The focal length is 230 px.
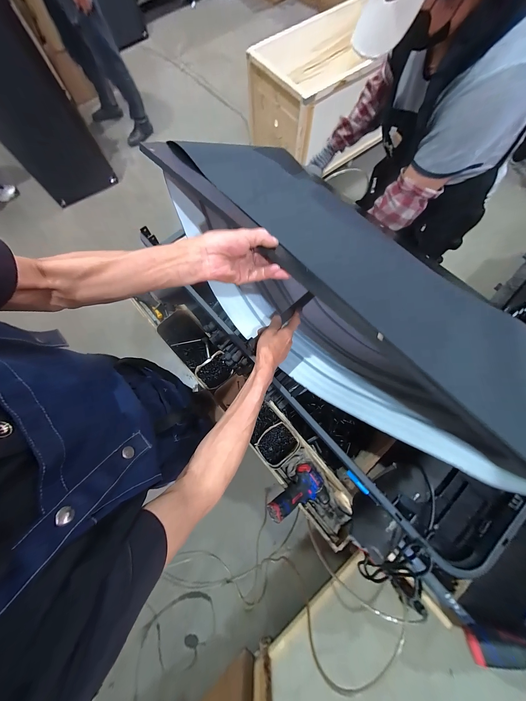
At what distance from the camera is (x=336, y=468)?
78.3cm

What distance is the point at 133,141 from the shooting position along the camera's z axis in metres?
1.909

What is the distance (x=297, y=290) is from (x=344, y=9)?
6.717ft

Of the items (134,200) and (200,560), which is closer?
(200,560)

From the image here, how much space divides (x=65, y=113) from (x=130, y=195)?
0.590 m

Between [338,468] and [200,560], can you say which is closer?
[338,468]

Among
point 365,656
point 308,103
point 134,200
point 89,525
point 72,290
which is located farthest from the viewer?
point 134,200

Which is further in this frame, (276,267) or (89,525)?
(276,267)

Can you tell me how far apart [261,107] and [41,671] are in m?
2.184

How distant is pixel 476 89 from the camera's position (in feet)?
1.472

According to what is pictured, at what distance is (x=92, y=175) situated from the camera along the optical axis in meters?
1.750

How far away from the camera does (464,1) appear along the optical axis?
40.4 cm

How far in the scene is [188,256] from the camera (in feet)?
1.051

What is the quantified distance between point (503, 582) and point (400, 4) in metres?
1.302

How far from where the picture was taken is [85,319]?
110.2cm

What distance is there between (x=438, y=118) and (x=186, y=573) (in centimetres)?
196.4

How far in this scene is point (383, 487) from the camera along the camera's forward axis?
518mm

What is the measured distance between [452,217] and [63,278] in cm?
107.1

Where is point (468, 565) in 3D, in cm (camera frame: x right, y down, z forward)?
(38.2, 40.0, 42.8)

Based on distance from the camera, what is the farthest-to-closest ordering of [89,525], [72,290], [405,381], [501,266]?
1. [501,266]
2. [405,381]
3. [72,290]
4. [89,525]

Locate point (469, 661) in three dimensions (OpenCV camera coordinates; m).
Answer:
(0.567, 0.856, 0.636)

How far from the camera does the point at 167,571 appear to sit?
3.822 feet

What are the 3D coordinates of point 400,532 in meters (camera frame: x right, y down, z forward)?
(0.285, 0.379, 0.480)
